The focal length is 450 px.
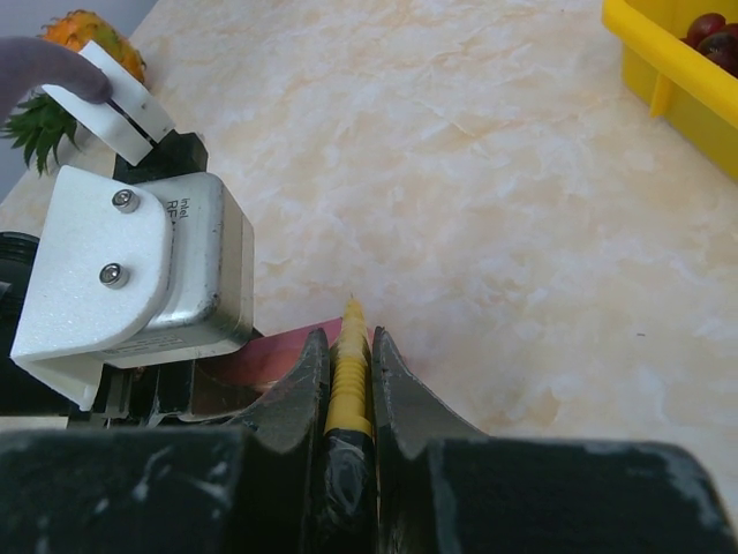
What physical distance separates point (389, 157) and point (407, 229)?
72mm

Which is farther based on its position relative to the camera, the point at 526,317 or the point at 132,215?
the point at 526,317

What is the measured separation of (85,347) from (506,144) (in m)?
0.30

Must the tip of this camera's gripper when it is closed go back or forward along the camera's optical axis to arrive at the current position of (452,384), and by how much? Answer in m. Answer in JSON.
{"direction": "forward", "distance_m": 0.113}

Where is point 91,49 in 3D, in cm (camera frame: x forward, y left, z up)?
(9.5, 5.9, 4.9)

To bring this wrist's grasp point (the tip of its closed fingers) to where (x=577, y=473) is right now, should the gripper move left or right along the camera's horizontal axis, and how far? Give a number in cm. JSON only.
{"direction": "right", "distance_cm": 1.9}

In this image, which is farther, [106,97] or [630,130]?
[630,130]

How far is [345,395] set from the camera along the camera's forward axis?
101mm

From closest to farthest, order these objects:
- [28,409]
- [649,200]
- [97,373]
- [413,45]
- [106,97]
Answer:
[106,97]
[97,373]
[28,409]
[649,200]
[413,45]

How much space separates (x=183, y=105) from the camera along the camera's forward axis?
1.665ft

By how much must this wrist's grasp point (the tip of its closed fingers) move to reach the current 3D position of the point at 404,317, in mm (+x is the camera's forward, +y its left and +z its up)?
(144, -26, -4)

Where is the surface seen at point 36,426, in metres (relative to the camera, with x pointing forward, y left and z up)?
(0.370, 0.275, -0.121)

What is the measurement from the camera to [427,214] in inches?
12.64

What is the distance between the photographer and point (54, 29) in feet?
1.59

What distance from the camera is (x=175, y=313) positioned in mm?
96

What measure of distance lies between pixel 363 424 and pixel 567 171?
262 mm

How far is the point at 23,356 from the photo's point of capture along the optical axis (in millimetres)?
94

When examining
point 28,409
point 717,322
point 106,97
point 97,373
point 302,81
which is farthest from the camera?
point 302,81

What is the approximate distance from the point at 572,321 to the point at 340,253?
164mm

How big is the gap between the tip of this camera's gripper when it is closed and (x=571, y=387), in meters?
0.15

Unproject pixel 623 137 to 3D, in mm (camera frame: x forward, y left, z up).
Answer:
(290, -165, 93)

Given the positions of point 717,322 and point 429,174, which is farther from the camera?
point 429,174

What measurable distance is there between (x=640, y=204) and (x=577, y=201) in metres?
0.04

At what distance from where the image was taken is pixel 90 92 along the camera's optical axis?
0.294ft

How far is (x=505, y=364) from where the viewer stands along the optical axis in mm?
257

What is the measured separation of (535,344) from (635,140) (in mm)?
151

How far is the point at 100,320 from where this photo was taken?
0.09 meters
